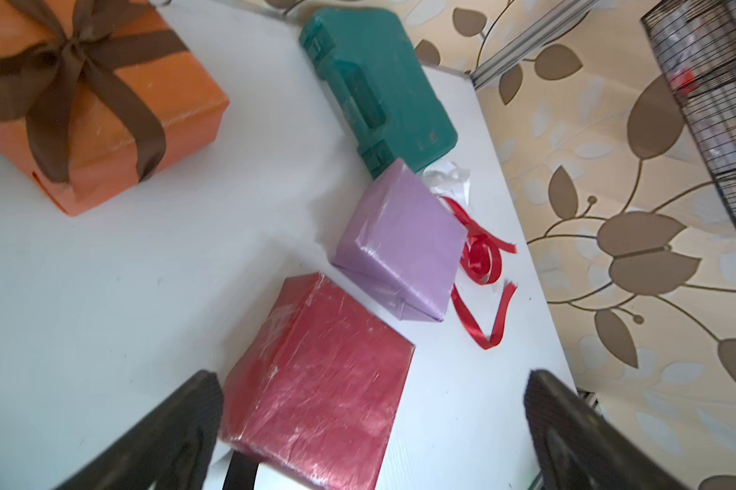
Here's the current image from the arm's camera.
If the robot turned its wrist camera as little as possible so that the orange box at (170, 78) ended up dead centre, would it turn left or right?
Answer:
left
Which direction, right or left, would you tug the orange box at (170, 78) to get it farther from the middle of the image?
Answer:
left
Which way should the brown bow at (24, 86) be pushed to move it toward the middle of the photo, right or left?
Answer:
right
